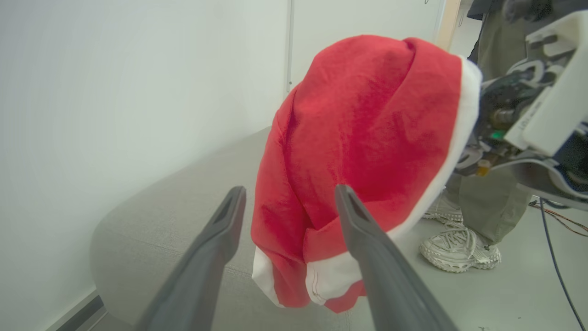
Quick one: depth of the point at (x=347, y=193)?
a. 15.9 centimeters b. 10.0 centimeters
b
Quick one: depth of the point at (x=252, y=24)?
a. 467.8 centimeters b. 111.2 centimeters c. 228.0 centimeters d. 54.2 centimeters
b
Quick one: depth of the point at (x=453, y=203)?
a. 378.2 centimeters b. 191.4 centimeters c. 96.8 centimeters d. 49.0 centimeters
c
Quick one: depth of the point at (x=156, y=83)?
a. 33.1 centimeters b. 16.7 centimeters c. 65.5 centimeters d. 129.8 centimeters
c
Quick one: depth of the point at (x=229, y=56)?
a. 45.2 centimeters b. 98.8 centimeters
b
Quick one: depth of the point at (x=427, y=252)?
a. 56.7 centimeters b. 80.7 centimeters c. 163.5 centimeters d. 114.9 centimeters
b
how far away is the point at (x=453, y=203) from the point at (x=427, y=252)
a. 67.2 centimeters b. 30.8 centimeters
b
